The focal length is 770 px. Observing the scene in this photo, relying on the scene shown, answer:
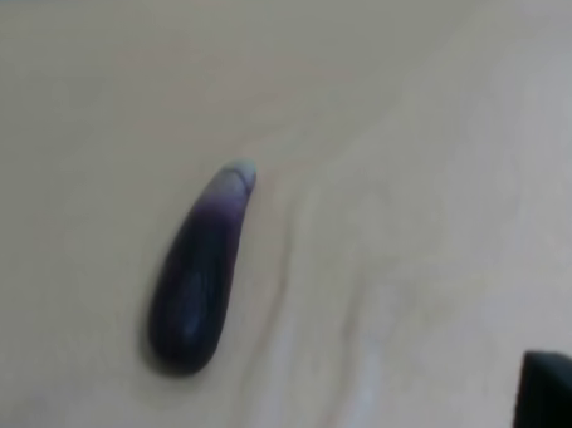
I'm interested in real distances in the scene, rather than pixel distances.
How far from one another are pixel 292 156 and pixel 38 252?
176 millimetres

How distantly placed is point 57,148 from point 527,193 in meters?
0.316

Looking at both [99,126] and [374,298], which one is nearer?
[374,298]

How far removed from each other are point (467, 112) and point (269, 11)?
183 millimetres

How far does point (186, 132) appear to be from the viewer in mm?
541

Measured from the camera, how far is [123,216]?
49.7cm

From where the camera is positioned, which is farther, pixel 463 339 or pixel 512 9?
pixel 512 9

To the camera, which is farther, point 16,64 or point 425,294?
point 16,64

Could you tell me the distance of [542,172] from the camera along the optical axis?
0.504 meters

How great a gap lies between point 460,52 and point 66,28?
1.004ft

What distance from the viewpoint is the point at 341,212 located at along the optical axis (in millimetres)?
490

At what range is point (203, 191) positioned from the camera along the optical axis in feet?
1.612

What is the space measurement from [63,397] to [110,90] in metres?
0.243

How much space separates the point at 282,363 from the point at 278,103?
208mm

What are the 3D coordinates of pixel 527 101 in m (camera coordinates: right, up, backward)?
(0.168, 0.078, -0.545)

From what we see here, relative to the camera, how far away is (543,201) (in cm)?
48.9

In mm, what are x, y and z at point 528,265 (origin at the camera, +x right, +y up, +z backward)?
(144, -31, -460)

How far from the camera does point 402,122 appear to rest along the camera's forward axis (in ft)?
1.765

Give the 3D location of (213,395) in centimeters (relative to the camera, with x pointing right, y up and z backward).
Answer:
(-4.0, -9.9, -41.5)

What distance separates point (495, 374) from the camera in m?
0.416

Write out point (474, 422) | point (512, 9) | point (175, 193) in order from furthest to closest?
point (512, 9) → point (175, 193) → point (474, 422)

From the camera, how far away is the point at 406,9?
61.4cm

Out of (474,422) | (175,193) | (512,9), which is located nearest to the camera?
(474,422)
